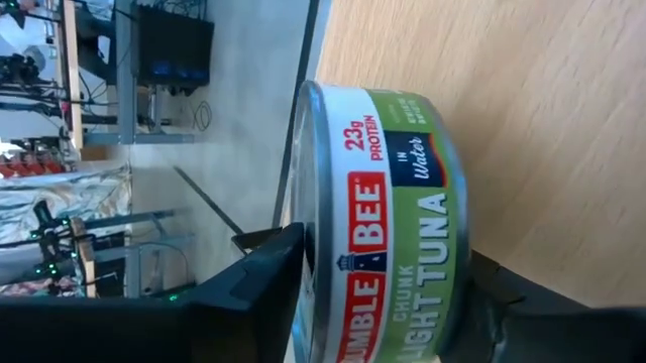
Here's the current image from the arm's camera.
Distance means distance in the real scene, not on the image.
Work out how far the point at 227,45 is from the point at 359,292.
Just about 2.246 metres.
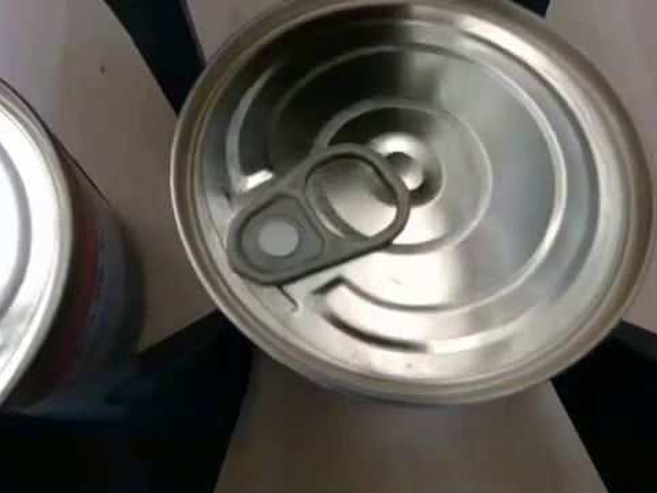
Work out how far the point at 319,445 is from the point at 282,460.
Just about 0.010 metres.
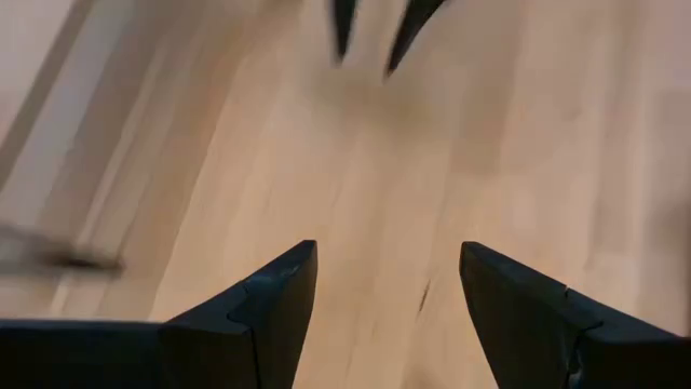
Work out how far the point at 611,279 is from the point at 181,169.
Just about 0.408 metres.
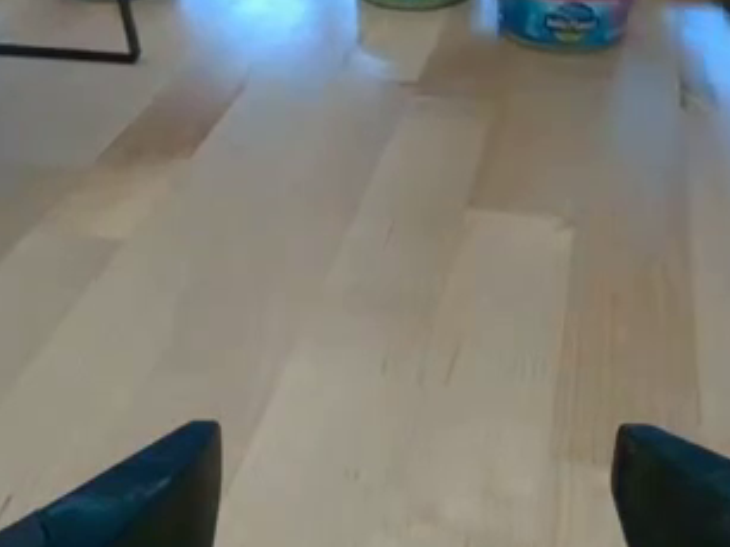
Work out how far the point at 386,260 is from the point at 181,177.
Just about 0.117 metres.
